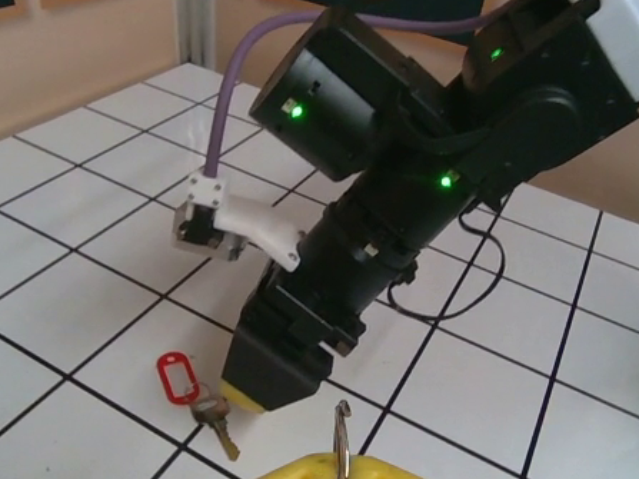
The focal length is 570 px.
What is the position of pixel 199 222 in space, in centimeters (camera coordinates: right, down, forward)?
(-6.6, -0.9, 31.2)

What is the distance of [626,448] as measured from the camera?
387 mm

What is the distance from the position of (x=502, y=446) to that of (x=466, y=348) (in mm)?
91

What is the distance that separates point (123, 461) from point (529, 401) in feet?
0.946

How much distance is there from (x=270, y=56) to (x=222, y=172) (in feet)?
0.988

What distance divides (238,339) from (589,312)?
1.140ft

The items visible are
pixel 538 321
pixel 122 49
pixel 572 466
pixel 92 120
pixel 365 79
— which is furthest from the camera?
pixel 122 49

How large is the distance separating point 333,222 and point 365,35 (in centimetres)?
8.9

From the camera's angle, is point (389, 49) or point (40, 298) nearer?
point (389, 49)

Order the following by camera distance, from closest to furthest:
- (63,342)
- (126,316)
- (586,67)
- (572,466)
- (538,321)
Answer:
(586,67)
(572,466)
(63,342)
(126,316)
(538,321)

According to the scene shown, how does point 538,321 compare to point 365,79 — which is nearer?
point 365,79

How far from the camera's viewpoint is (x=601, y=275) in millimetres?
547

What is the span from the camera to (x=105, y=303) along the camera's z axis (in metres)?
0.447

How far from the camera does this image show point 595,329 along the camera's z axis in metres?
0.483

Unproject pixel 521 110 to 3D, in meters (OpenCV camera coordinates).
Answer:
(0.082, -0.052, 0.232)

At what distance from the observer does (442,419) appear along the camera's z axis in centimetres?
39.1

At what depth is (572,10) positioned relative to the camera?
22.0 cm

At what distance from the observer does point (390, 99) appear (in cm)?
25.6

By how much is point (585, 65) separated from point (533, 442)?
0.881 feet

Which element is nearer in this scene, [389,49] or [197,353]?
[389,49]

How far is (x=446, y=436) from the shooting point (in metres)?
0.380

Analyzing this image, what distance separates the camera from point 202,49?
88.2 cm

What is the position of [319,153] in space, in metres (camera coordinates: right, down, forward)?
(0.000, -0.041, 0.278)
